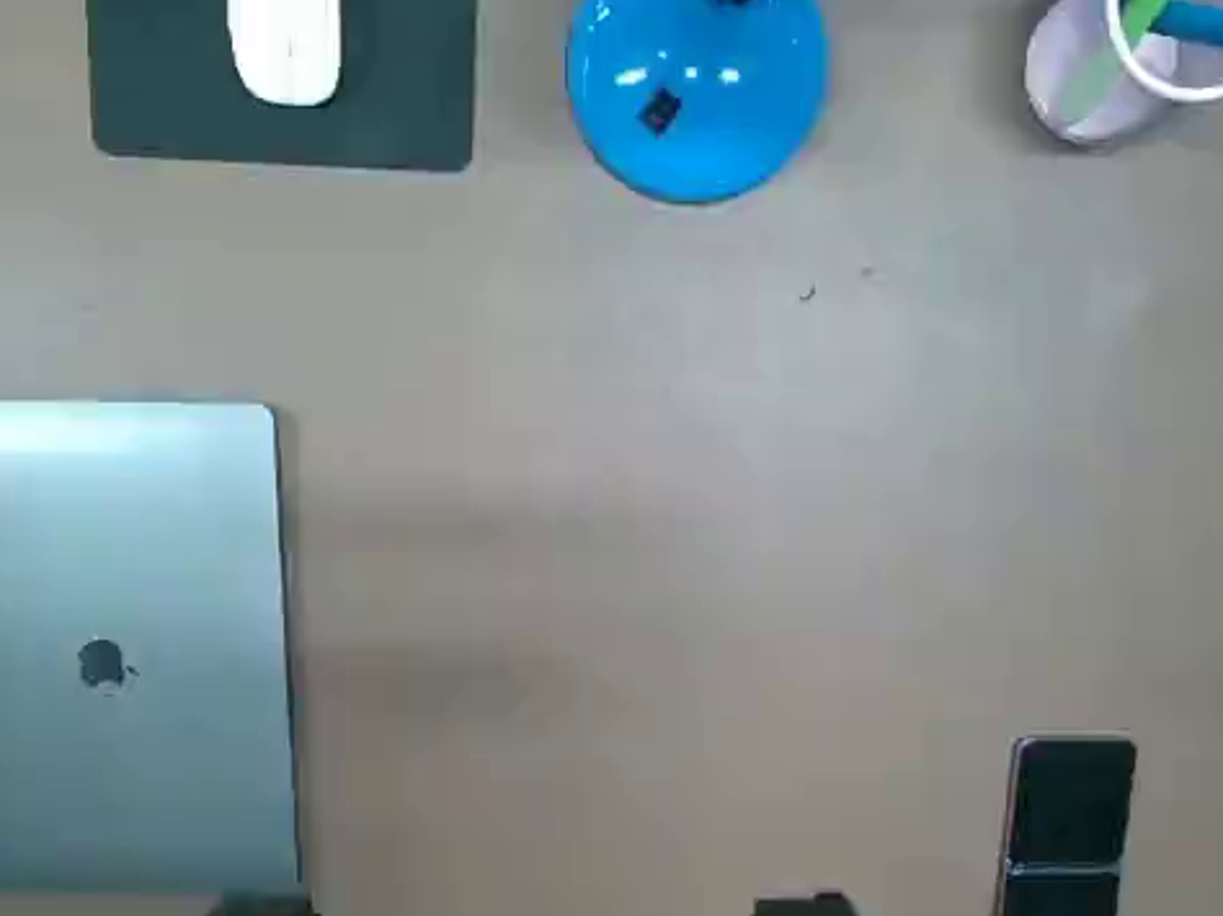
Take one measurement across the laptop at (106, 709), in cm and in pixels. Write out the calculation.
Physical size ~ 29.9 cm
Opposite edges: (88, 403), (118, 887)
Size in pixels = sqrt((118 - 88)**2 + (887 - 403)**2) = 485 px
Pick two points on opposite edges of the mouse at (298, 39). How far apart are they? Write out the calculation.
Physical size ~ 5.6 cm
Opposite edges: (230, 39), (339, 39)
Size in pixels = 339 - 230 = 109 px
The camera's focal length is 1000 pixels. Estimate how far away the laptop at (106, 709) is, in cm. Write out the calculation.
Distance from the camera = focal length * physical size / size in pixels = 1000 * 29.9 / 485 = 61.6 cm
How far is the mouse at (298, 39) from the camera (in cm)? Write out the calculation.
Distance from the camera = focal length * physical size / size in pixels = 1000 * 5.6 / 109 = 51.4 cm
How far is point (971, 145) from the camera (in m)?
0.54
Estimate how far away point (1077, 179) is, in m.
0.55
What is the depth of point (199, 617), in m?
0.59
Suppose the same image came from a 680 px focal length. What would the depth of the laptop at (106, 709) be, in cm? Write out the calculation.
Distance from the camera = focal length * physical size / size in pixels = 680 * 29.9 / 485 = 41.9 cm
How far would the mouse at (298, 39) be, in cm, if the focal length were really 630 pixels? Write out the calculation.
Distance from the camera = focal length * physical size / size in pixels = 630 * 5.6 / 109 = 32.4 cm
